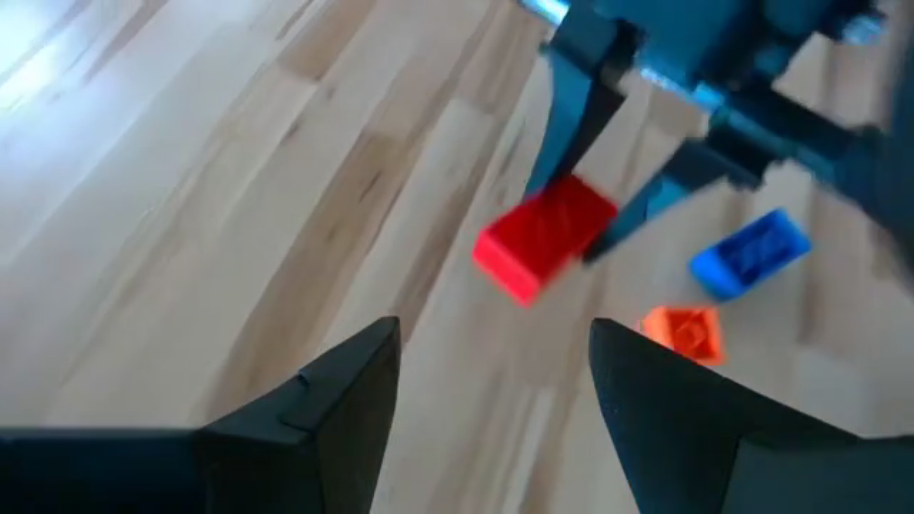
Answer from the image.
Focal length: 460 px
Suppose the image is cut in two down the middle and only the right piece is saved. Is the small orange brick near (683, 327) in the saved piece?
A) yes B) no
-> A
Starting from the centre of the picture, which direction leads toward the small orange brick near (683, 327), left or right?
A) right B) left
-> A
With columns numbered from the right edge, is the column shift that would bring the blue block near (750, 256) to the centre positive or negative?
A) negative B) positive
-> B
